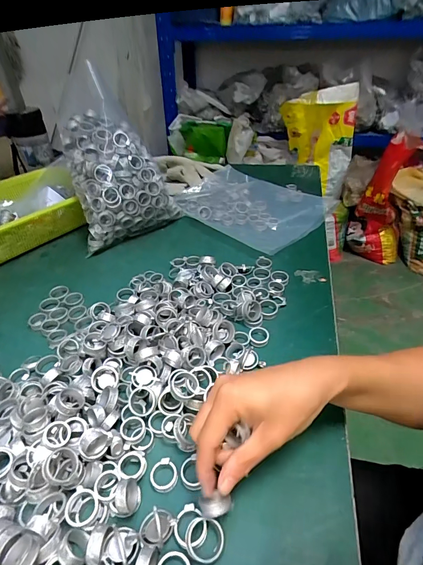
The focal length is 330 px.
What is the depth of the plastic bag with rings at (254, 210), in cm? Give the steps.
Edge pixels: (185, 189), (312, 231)
Actual size ≈ 27.1 cm
Apparent size = sqrt((312 - 185)^2 + (231 - 189)^2) = 134 px
Depth = focal length * actual size / apparent size = 330 * 27.1 / 134 = 66.7 cm
